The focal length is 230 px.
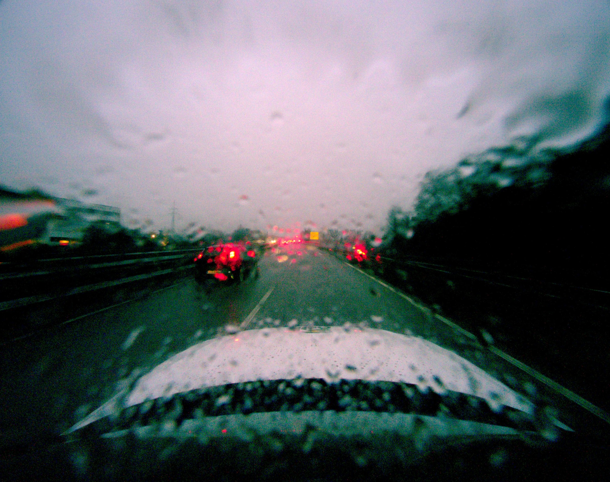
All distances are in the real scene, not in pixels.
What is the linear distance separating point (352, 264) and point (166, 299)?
956 centimetres

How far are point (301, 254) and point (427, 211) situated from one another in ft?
130

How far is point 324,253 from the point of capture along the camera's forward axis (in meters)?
69.4

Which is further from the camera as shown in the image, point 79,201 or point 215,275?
point 79,201

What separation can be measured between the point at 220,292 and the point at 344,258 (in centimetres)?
1229

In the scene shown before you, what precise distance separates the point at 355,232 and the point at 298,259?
2098cm

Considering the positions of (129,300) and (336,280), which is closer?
(129,300)

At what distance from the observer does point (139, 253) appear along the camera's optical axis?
8.34m

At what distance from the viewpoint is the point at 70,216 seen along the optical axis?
7279 centimetres

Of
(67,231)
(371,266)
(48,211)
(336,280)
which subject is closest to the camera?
(336,280)

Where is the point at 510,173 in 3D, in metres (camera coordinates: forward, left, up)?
(22.70, -20.00, 6.52)

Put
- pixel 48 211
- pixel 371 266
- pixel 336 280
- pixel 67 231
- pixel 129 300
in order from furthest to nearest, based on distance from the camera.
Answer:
pixel 67 231, pixel 48 211, pixel 371 266, pixel 336 280, pixel 129 300

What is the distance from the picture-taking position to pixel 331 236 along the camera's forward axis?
6939 cm

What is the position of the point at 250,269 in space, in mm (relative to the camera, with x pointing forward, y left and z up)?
(9985, 2581, -1274)

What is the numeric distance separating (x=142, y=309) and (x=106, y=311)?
64cm

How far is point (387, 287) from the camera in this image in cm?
736

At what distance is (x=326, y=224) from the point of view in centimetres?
6928

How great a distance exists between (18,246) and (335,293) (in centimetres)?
2860

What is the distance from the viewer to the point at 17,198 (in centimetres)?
6414

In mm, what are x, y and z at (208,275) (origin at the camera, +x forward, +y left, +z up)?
(6787, 2989, -1034)

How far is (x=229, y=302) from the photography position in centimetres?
588

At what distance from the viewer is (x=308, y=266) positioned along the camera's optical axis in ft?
227
